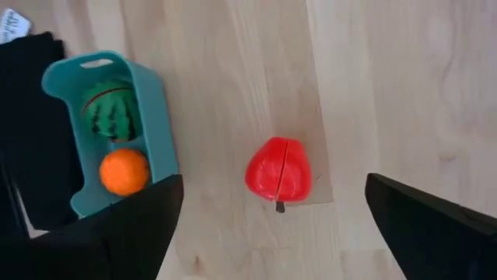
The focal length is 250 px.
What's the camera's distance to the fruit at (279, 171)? The camera is 21 cm from the fruit at (279, 171).
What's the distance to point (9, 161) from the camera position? Point (9, 161) sits about 32 cm away.
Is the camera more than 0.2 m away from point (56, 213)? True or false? true
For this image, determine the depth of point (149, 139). That's 23 cm.
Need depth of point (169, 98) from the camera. About 27 cm from the camera.
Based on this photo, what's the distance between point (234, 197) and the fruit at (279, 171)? 8 cm
